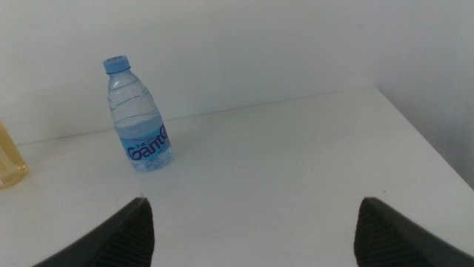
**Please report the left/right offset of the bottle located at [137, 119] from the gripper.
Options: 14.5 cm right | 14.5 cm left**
14.5 cm left

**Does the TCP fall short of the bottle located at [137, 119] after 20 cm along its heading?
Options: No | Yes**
Yes

